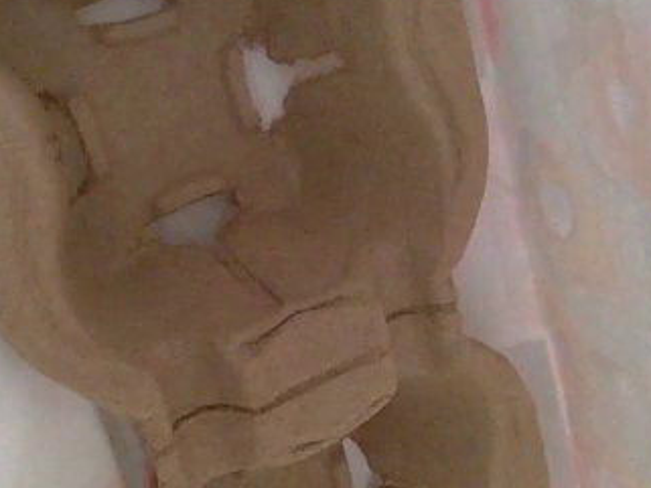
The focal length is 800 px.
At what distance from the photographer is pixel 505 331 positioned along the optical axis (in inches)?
8.76

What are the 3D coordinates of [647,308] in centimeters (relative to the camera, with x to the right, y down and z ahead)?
(9.0, 1.9, 23.2)

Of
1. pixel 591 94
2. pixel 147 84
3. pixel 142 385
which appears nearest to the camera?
pixel 142 385

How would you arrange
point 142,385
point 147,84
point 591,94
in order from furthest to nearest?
point 591,94 → point 147,84 → point 142,385

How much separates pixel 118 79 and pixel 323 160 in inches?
1.92

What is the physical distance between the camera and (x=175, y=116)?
175 millimetres

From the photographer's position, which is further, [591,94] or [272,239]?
[591,94]

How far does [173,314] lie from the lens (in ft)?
0.525

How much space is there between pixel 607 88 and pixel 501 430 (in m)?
0.092

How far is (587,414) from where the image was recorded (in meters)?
0.236

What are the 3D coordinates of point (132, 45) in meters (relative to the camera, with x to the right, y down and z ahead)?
(-0.041, -0.042, 0.169)

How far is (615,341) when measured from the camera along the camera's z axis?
0.761 feet

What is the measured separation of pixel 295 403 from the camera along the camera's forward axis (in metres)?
0.159

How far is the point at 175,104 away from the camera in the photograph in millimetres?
174

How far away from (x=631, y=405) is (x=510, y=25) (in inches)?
4.59

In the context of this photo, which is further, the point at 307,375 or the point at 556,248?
the point at 556,248

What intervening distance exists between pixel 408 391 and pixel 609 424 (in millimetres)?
81

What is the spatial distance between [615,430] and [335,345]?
0.389 feet

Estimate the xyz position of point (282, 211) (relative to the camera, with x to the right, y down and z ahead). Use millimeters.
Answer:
(-10, -7, 183)

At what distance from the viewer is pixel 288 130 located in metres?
0.184

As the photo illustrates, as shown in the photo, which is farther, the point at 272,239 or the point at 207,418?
the point at 272,239

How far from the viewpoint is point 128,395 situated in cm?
15.0

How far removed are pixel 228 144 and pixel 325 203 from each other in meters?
0.026
